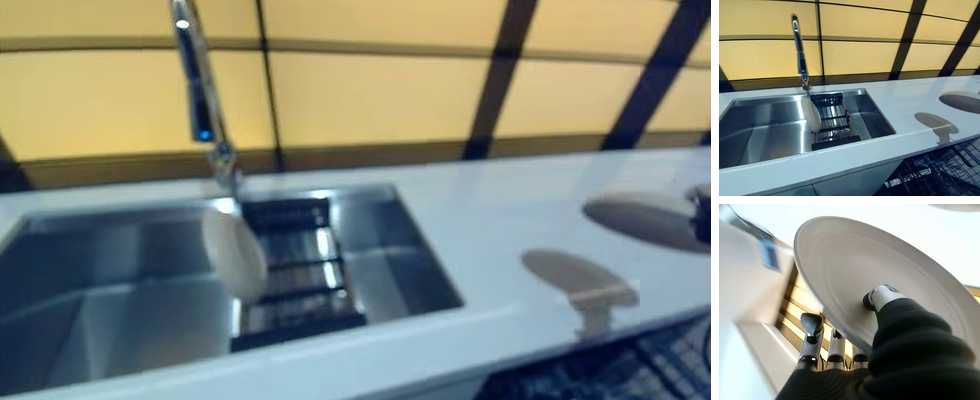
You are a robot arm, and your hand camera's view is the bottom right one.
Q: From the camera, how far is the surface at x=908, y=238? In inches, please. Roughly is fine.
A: 13 inches.
